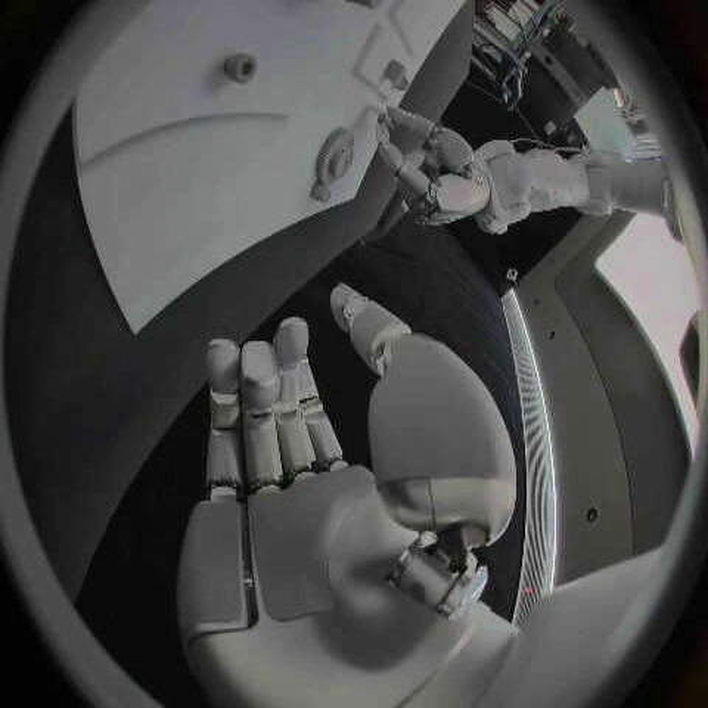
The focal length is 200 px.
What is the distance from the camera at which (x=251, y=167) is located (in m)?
0.115

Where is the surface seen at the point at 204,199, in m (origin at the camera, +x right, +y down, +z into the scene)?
(-0.096, -0.082, 0.098)

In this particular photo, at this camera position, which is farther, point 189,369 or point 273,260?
point 273,260

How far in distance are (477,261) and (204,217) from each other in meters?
2.758

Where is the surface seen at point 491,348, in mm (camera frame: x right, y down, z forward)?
(1318, -34, 1555)

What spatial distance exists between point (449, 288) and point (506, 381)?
102.7 centimetres

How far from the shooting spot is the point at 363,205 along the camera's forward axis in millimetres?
432

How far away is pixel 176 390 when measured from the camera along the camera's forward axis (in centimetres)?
18.9

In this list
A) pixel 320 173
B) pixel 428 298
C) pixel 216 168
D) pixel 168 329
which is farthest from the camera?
pixel 428 298

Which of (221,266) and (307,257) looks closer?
(221,266)

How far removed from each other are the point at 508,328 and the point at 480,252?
872 millimetres

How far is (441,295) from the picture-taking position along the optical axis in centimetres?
126.9

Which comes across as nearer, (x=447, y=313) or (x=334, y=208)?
(x=334, y=208)

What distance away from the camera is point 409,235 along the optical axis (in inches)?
51.09

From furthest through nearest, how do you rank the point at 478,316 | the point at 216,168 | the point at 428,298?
the point at 478,316, the point at 428,298, the point at 216,168

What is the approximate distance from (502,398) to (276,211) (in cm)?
195.7

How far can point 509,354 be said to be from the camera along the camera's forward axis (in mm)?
1860

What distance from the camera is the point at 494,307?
6.419 feet

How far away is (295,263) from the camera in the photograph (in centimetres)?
32.0

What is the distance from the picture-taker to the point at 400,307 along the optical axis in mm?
997

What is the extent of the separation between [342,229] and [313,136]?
11.11 inches

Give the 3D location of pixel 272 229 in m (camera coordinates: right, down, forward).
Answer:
(-0.081, -0.106, 0.189)

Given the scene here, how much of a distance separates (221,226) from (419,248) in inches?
56.52
